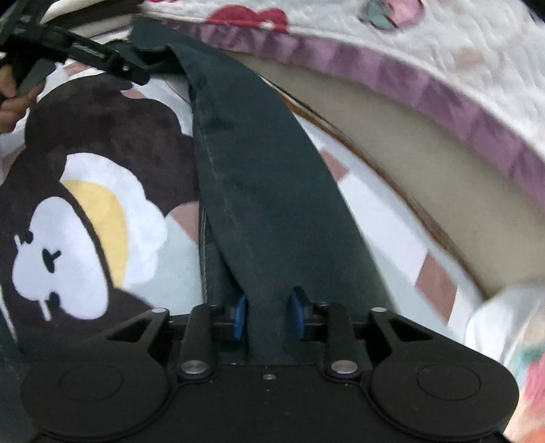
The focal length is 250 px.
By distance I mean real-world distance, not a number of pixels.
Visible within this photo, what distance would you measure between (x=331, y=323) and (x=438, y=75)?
0.284 meters

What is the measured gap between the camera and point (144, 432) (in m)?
0.033

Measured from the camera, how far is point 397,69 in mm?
218

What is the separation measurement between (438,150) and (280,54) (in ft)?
0.854

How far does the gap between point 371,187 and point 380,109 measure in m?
0.108

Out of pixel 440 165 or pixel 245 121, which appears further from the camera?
pixel 440 165

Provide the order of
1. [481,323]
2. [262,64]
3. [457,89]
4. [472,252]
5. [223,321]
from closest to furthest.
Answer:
[223,321], [457,89], [481,323], [472,252], [262,64]

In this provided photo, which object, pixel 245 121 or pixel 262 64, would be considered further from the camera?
pixel 262 64

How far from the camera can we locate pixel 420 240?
10.22 inches

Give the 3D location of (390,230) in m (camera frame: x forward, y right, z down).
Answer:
(0.249, 0.128, -0.006)

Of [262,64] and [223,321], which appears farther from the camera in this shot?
[262,64]

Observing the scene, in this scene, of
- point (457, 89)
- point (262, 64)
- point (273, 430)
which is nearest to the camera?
point (273, 430)

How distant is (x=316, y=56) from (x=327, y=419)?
36.8cm

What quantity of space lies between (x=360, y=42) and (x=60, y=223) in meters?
0.362

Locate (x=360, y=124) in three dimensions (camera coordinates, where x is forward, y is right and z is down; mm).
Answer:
(307, 122, -152)

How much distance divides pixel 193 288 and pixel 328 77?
12.40 inches

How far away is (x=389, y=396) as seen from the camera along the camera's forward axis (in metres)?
0.043

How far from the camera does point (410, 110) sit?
0.246 m

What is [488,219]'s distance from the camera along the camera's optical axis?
0.780 ft

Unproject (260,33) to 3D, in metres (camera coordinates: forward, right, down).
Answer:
(0.304, -0.016, -0.316)

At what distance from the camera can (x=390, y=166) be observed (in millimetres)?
310

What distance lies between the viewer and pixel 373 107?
0.278m

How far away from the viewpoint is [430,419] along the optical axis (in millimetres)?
34
